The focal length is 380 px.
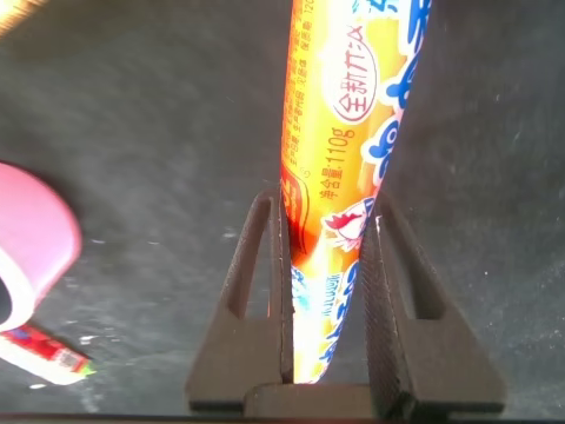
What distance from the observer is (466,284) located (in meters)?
0.21

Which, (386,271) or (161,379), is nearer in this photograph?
(386,271)

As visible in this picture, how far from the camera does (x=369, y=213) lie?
10.9cm

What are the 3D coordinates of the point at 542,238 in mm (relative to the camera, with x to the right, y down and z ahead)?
(133, 14, 190)

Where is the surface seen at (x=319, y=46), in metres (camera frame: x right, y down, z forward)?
(0.008, -0.036, 0.083)

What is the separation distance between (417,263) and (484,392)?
0.112ft

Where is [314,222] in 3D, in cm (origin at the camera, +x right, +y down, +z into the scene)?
(0.9, 0.3, 10.7)

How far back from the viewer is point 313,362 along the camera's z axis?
0.15m

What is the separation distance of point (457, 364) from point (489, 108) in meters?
0.13

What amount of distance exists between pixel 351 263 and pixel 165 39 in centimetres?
12.8

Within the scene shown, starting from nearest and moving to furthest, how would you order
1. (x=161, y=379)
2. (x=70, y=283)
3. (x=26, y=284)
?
1. (x=26, y=284)
2. (x=70, y=283)
3. (x=161, y=379)

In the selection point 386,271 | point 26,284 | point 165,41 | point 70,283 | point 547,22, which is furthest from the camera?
point 70,283

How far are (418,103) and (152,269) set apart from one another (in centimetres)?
18.8

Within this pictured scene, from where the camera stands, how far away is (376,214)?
0.11 m

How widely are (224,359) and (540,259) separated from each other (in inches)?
7.50

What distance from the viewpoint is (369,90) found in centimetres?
8.4

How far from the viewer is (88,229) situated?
0.24m

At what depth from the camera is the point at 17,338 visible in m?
0.30

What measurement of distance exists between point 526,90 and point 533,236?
77mm

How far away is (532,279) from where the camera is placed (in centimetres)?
20.4

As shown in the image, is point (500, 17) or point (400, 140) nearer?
point (500, 17)

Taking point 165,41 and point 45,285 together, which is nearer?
point 165,41

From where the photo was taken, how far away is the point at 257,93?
17.5 cm
